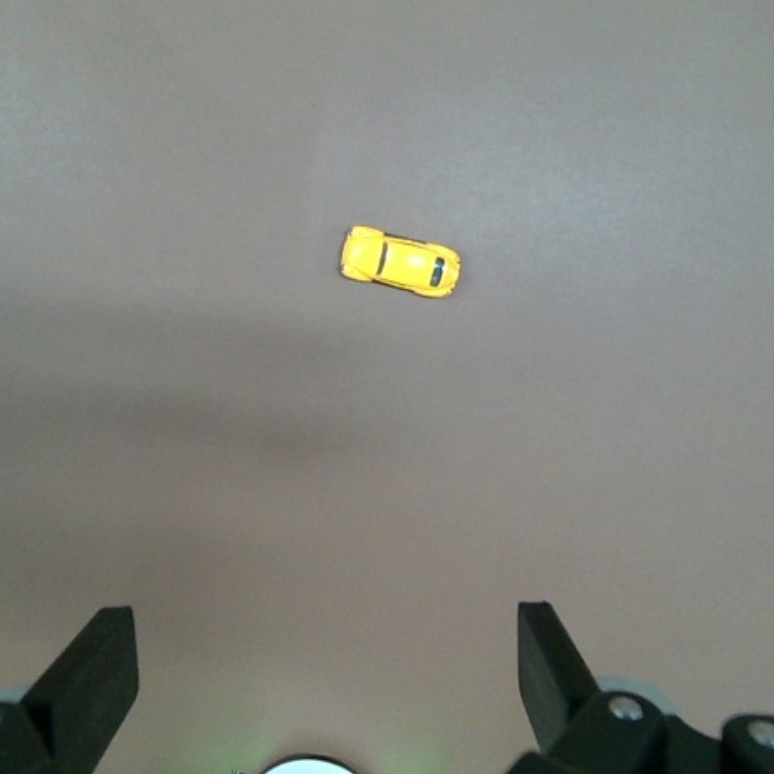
the yellow beetle car left-right relation to gripper: Right.
vertical error from the gripper axis to the yellow beetle car, wrist view: Up: 10.9 centimetres.
forward gap from the fingertips along the gripper's pointing direction to the yellow beetle car: 40.3 centimetres.
